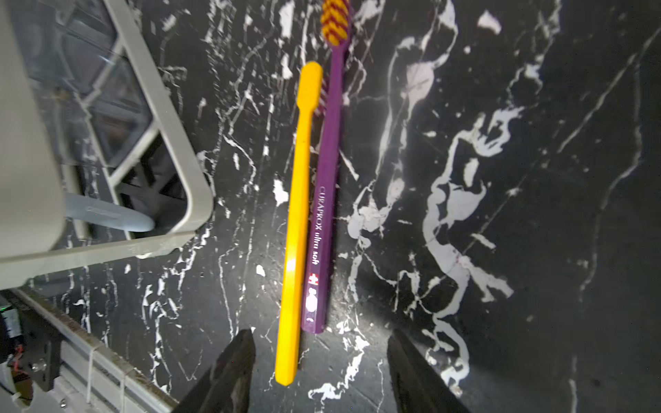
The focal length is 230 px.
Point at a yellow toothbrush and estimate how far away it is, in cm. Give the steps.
Pixel: (311, 72)
Opposite edges: (284, 385), (311, 62)
Size in pixels = sqrt((311 - 284)^2 + (385 - 62)^2) = 324 px
Actual size: about 17.7 cm
Depth = focal length * actual size / size in pixels = 230 * 17.7 / 324 = 12.6 cm
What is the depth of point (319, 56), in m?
0.139
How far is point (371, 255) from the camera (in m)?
0.131
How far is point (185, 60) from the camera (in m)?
0.182
